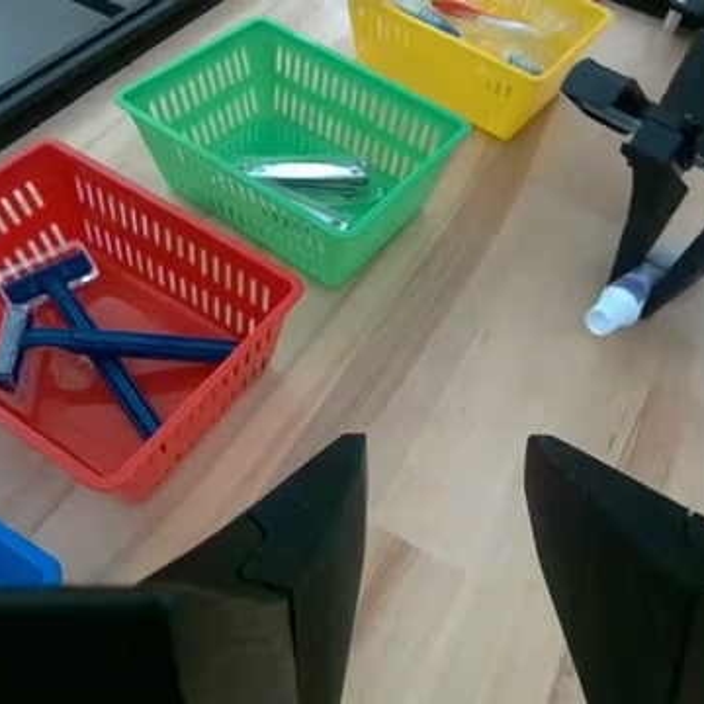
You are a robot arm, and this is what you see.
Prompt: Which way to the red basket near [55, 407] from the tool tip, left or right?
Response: left

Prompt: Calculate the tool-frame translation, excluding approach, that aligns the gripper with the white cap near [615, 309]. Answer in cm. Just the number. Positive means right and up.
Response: 10.2, -3.2

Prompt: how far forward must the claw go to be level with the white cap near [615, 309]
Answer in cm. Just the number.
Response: 21.5

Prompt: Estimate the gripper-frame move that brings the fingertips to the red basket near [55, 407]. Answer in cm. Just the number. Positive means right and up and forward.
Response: -15.9, -6.0, 15.6

